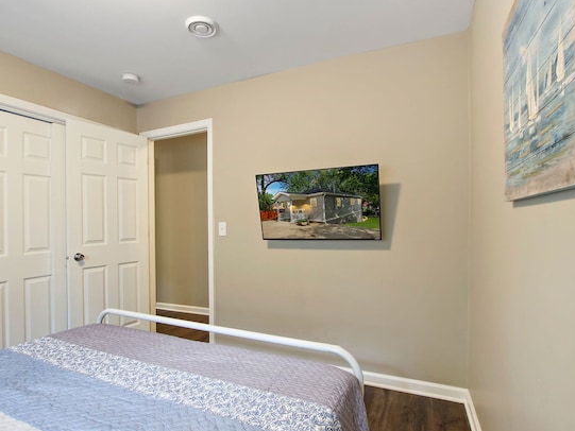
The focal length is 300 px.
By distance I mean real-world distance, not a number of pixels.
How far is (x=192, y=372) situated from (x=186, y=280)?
3.06 metres

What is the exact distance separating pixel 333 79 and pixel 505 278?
1735 mm

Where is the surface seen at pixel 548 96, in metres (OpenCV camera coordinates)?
(0.59, -0.27, 0.73)

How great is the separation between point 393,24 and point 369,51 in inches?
11.4

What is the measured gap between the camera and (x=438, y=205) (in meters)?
2.03

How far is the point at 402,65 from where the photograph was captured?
6.94 ft

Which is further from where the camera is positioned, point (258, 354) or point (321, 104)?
point (321, 104)

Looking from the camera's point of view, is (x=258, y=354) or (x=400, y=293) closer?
(x=258, y=354)

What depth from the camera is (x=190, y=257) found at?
4.01 metres

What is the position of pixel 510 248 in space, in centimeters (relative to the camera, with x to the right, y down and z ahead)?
(80, 12, 113)

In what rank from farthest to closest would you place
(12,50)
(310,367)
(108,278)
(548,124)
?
(108,278)
(12,50)
(310,367)
(548,124)

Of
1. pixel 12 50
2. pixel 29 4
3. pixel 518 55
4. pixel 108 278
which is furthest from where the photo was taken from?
pixel 108 278

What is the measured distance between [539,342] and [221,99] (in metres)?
2.58

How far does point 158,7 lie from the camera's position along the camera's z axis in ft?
5.48

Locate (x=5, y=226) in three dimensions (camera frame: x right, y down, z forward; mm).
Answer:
(-1977, 80, 2029)

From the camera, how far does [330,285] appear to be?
2.29 metres

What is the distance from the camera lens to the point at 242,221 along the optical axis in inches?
101

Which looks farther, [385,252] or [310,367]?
[385,252]

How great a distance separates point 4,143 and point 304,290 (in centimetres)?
240

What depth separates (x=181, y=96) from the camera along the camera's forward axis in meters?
2.82

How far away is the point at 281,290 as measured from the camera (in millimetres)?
2437

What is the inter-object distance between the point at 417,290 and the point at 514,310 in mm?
1024

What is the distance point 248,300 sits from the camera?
2.54 meters
